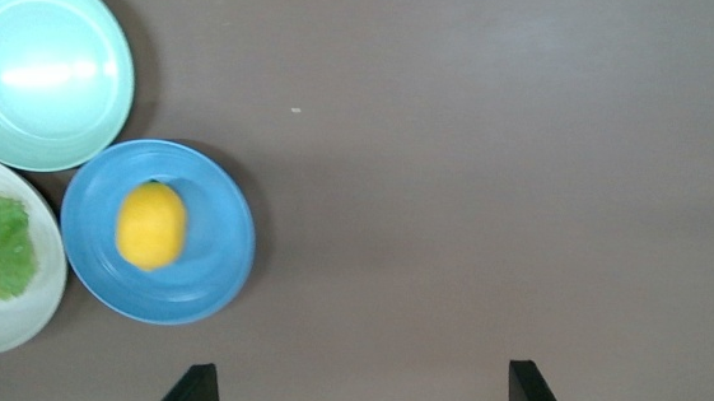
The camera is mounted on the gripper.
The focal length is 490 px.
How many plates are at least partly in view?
Three plates

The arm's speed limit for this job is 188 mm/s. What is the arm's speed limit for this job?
188 mm/s

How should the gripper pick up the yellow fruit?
Grip gently around its sides

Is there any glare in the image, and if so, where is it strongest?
Yes, there is a bright reflection on the pale green plate at the upper left.

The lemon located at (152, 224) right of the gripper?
No.

